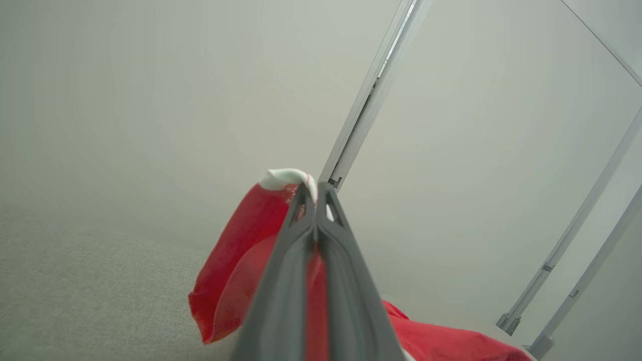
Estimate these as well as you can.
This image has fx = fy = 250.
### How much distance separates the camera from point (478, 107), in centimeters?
74.6 centimeters.

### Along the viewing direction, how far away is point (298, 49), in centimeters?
57.4 centimeters.

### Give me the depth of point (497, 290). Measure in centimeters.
101.6 centimeters.

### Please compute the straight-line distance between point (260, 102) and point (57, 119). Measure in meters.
0.421 meters.

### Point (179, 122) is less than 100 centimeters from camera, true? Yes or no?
Yes.

